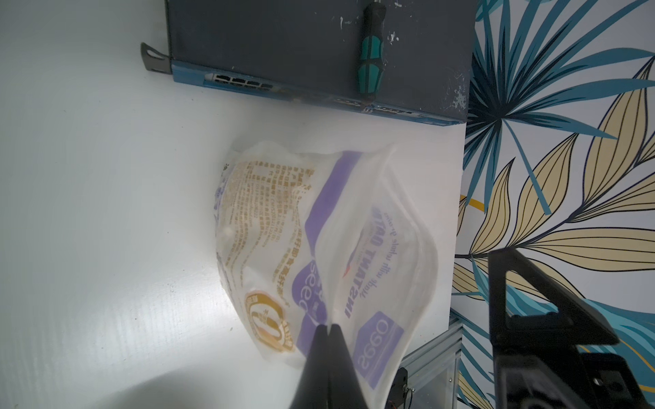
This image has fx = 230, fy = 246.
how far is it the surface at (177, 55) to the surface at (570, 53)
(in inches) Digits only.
22.9
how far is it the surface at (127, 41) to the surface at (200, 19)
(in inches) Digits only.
2.8
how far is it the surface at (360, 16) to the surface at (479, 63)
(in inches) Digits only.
15.3
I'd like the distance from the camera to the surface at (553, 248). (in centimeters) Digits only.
42.1
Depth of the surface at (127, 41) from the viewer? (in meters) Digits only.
0.200
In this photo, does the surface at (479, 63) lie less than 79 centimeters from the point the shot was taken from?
yes
